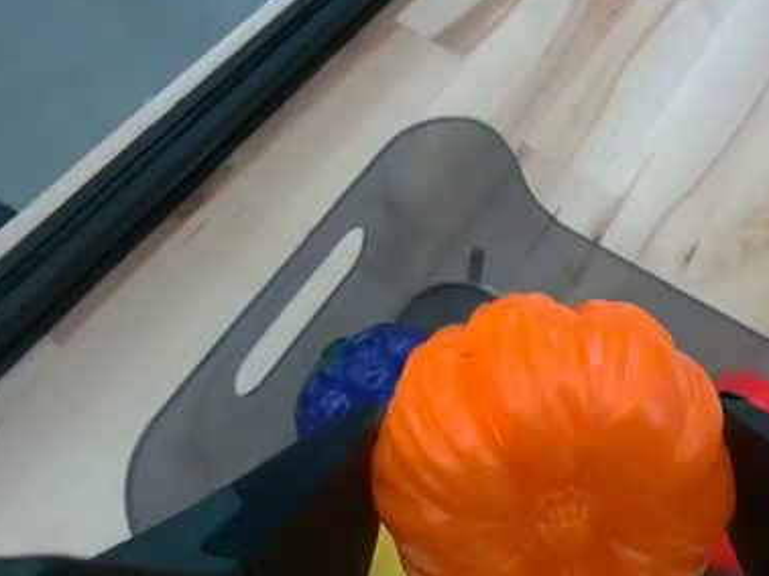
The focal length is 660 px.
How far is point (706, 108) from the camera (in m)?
0.310
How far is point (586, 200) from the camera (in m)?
0.281
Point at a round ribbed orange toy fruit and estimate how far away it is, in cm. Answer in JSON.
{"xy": [552, 465], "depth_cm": 7.9}
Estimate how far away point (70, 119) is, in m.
1.346
